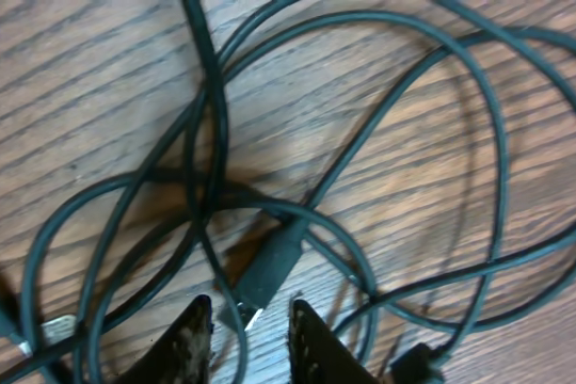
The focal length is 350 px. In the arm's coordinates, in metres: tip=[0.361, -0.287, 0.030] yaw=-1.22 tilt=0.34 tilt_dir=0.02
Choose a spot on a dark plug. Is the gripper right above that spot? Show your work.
Dark plug: at (271, 266)
Spot straight below the gripper: (244, 278)
Offset right in the picture ≈ 0.010 m
Offset up in the picture ≈ 0.005 m
Picture right, in the arm's axes = (cos(yaw), sin(yaw)) = (cos(-1.22), sin(-1.22)) = (0.344, -0.939)
Picture up, in the arm's axes = (-sin(yaw), cos(yaw)) = (0.939, 0.344)
Move = offset right × picture right + offset up × picture up = 0.010 × (0.344, -0.939) + 0.005 × (0.939, 0.344) = (0.008, -0.008) m
New position = tip + move = (0.361, -0.287) + (0.008, -0.008) = (0.369, -0.295) m
Distance to move = √(0.008² + (-0.008)²) = 0.011 m
Lined up (within 0.02 m)? 0.011 < 0.02, so yes
